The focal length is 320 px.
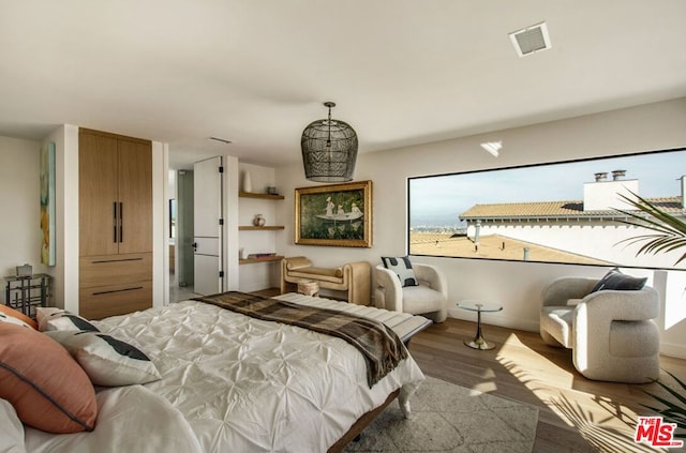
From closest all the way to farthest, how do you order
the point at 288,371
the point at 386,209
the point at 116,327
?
the point at 288,371, the point at 116,327, the point at 386,209

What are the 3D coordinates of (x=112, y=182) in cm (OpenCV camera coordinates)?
(-293, -56, 400)

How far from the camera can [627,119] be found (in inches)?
129

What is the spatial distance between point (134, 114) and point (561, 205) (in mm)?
4987

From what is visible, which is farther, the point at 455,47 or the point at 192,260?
the point at 192,260

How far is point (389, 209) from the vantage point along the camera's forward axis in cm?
499

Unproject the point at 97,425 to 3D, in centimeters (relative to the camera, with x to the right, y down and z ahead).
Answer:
(-81, 65, 103)

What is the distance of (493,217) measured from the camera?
431 centimetres

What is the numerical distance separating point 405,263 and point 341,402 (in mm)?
3007

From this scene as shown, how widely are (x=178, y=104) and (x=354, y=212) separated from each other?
9.94ft

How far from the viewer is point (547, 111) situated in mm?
3338

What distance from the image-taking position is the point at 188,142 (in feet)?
14.9

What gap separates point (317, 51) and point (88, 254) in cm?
367

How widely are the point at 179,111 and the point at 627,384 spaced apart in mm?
4811

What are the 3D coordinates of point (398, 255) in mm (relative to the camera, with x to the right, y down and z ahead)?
(855, 448, 4883)

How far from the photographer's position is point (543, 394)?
2.42 metres

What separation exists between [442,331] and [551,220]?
6.36 feet

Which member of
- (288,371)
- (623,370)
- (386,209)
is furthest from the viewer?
(386,209)

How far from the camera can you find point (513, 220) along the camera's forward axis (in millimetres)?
4156

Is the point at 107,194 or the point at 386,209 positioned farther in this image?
the point at 386,209

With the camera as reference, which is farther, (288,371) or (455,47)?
(455,47)

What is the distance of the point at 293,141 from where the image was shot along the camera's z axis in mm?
4520

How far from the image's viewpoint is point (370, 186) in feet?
16.8
